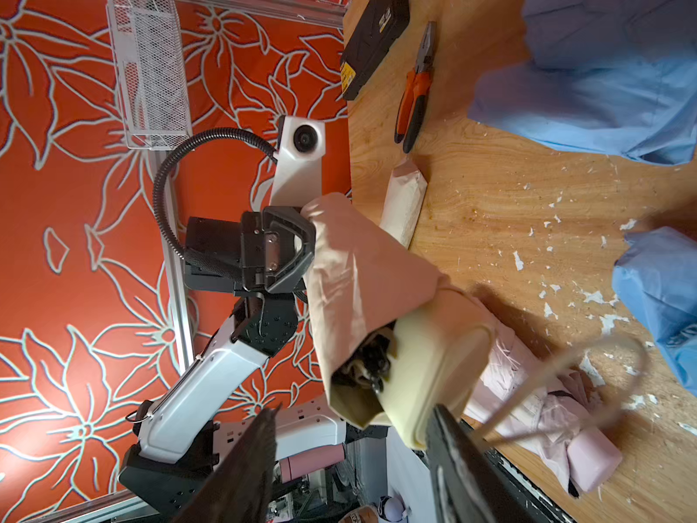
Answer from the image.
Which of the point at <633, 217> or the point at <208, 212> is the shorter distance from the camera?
point at <633, 217>
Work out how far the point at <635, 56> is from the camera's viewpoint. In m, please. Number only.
0.188
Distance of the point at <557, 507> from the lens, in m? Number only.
0.304
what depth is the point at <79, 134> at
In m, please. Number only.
0.580
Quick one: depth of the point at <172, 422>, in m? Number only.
0.361
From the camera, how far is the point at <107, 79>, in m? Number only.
0.584
